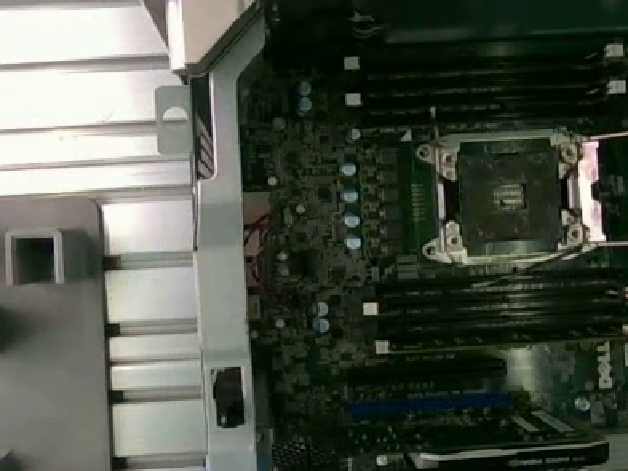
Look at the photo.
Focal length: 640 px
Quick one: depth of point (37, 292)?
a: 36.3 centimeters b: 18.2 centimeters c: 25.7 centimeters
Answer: a
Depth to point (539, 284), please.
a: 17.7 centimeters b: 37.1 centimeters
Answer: b
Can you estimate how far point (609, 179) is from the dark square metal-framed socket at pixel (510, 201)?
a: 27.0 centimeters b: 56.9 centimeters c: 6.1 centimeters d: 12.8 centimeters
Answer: c
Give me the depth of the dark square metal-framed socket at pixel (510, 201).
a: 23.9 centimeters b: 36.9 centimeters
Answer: b
